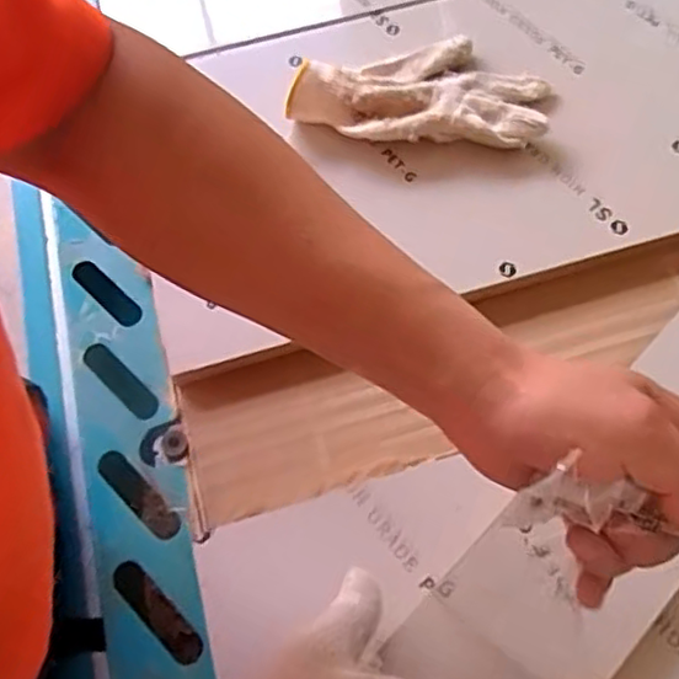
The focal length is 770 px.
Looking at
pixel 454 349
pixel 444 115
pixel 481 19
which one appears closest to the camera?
pixel 454 349

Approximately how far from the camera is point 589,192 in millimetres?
580

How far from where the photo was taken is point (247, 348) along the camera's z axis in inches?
21.25

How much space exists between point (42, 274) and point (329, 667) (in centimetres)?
54.2

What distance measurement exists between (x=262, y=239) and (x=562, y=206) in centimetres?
33.2

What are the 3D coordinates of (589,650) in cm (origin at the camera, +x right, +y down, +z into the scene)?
(13.6, 16.7, 43.3)

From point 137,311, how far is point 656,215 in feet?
1.31

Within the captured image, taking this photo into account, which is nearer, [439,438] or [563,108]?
[439,438]

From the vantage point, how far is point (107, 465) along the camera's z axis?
54.8 cm

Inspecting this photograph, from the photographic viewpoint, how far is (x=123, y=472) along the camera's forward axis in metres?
0.55

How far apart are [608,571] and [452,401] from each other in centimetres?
10.3

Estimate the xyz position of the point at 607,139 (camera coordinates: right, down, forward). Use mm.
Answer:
(215, -161, 606)

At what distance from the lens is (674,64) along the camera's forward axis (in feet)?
2.10

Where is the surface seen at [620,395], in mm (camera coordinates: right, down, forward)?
(111, 22, 306)

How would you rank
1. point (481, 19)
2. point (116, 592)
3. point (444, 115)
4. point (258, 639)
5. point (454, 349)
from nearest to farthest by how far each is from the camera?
point (454, 349), point (258, 639), point (116, 592), point (444, 115), point (481, 19)

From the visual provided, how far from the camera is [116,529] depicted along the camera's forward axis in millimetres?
529

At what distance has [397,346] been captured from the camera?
32.6 centimetres

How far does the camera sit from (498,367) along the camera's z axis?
1.050 ft

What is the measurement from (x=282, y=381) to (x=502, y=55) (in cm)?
34.7

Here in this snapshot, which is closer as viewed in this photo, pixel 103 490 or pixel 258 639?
pixel 258 639

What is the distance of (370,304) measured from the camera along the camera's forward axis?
32.5 cm

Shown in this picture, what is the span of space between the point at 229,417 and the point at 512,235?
0.802 ft

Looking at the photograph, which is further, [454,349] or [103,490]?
[103,490]
